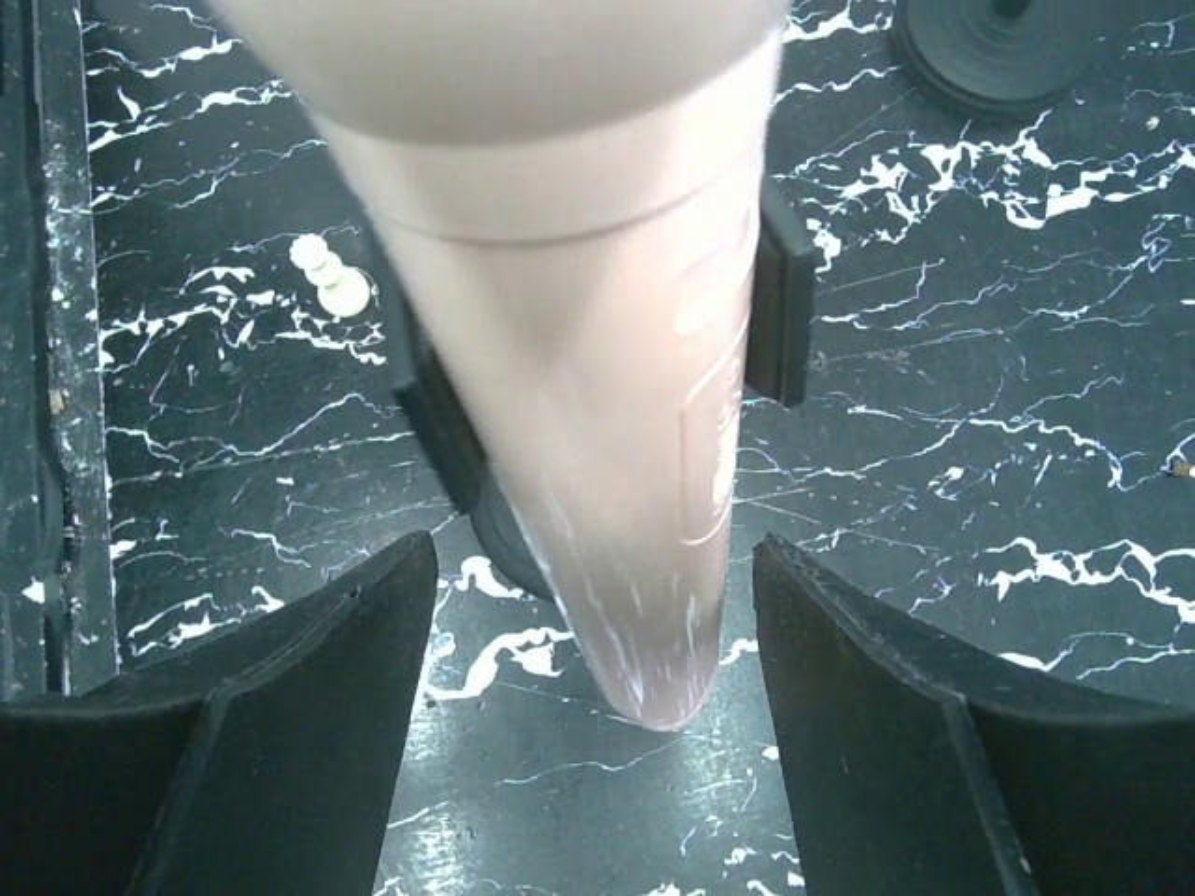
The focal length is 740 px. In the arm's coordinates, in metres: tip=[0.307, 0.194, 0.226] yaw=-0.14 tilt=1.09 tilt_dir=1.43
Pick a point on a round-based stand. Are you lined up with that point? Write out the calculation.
Round-based stand: at (994, 60)
Spot straight below the gripper: (591, 595)
Gap right in the picture ≈ 0.216 m
Gap up in the picture ≈ 0.282 m
Picture right, in the arm's axes = (cos(yaw), sin(yaw)) = (cos(-0.14), sin(-0.14)) = (0.990, -0.140)
Picture up, in the arm's axes = (-sin(yaw), cos(yaw)) = (0.140, 0.990)
Move = gap right * picture right + gap up * picture up = 0.216 * (0.990, -0.140) + 0.282 * (0.140, 0.990) = (0.253, 0.249) m
Target = tip + move = (0.307, 0.194) + (0.253, 0.249) = (0.560, 0.443) m
Length of the move = sqrt(0.253^2 + 0.249^2) = 0.355 m
Lined up (within 0.02 m)? 0.355 >= 0.02, so no
